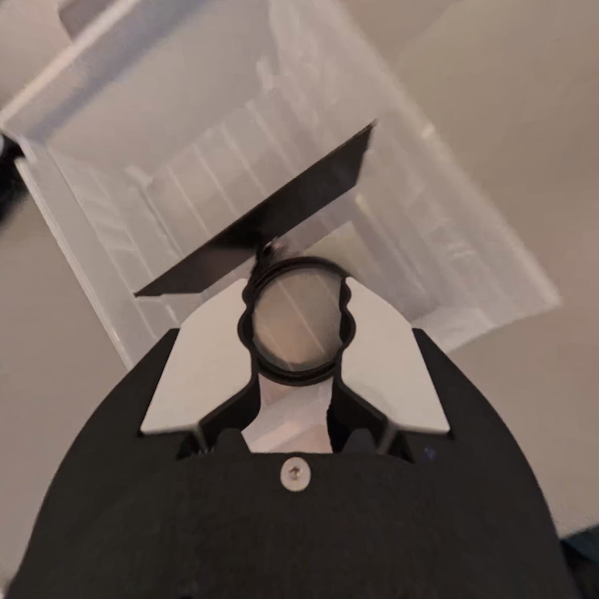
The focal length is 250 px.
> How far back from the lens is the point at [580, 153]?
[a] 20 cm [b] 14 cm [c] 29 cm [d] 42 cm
[a] 20 cm
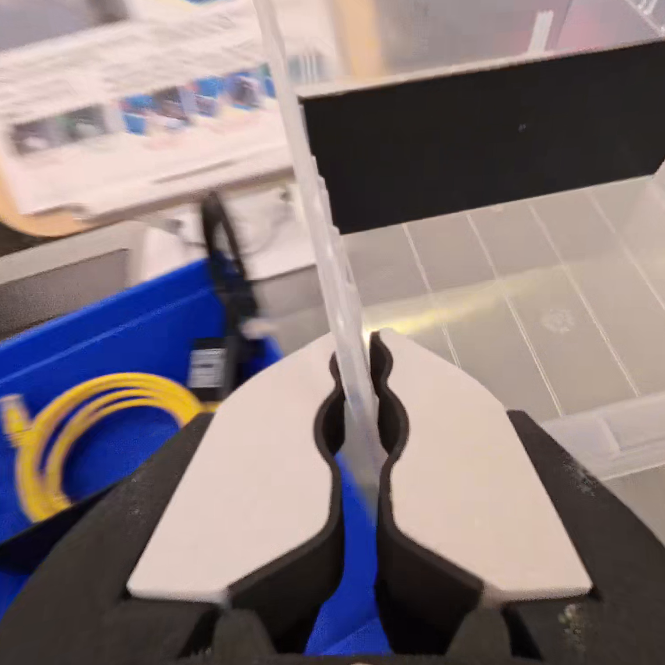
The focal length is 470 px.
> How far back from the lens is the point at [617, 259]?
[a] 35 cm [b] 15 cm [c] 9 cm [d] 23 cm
[d] 23 cm
